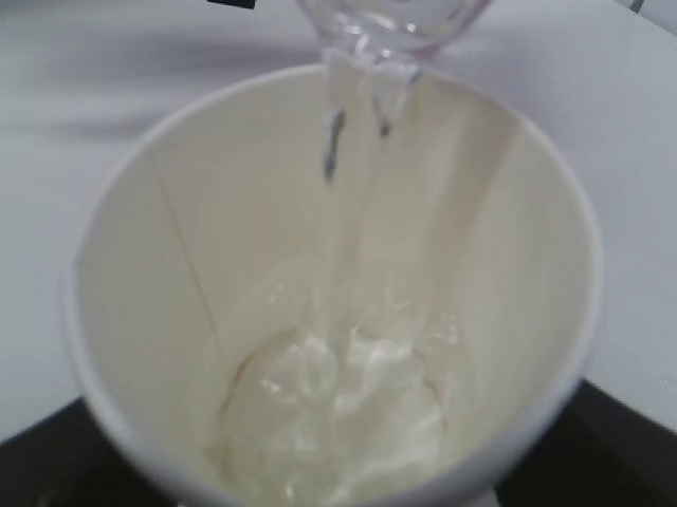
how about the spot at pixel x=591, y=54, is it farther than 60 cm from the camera No.
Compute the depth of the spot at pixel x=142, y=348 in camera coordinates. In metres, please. 0.086 m.
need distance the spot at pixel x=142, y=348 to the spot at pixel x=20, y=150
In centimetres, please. 19.5 cm.
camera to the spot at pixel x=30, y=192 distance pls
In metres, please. 0.217 m.
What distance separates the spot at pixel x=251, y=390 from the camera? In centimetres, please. 14.1 cm.
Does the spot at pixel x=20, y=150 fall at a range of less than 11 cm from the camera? No.
